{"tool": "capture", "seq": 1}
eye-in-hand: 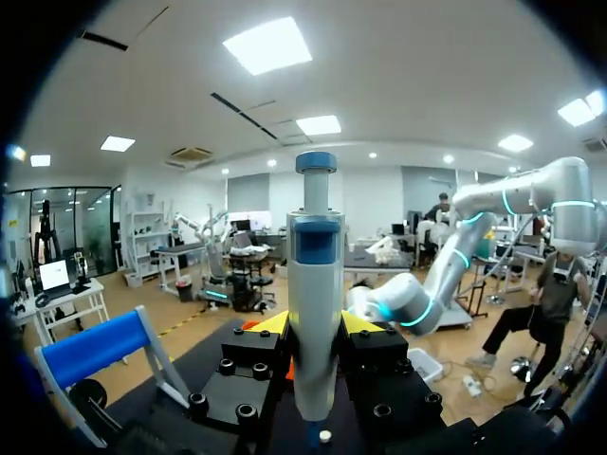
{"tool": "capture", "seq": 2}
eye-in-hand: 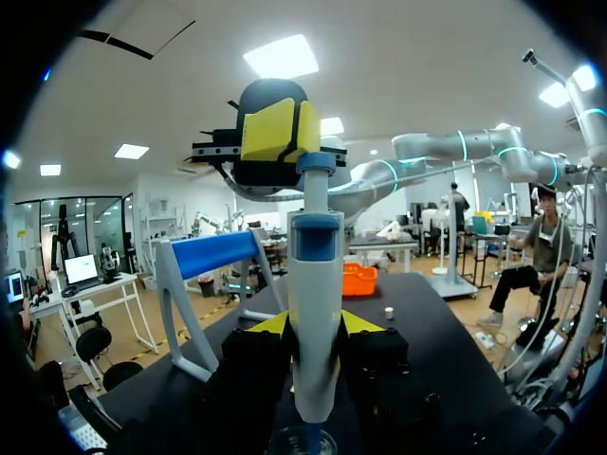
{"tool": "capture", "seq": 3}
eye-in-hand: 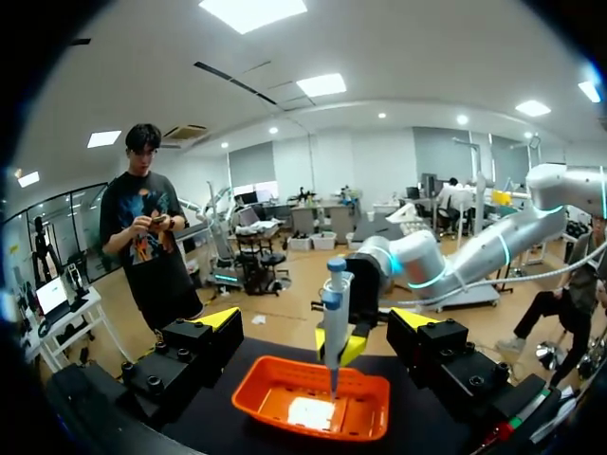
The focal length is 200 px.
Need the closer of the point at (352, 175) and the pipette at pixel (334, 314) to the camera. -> the pipette at pixel (334, 314)
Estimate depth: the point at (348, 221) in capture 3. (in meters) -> 3.67 m
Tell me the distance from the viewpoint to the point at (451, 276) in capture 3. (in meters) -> 0.35 m
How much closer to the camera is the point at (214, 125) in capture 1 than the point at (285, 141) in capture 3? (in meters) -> 2.54 m
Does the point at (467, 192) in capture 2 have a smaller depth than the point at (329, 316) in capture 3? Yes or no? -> no
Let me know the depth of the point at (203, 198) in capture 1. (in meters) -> 5.24 m
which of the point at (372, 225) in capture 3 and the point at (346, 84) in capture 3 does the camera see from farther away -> the point at (346, 84) in capture 3
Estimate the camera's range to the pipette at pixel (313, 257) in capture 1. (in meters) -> 0.08 m
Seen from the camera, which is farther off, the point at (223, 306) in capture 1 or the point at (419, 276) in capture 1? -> the point at (419, 276) in capture 1
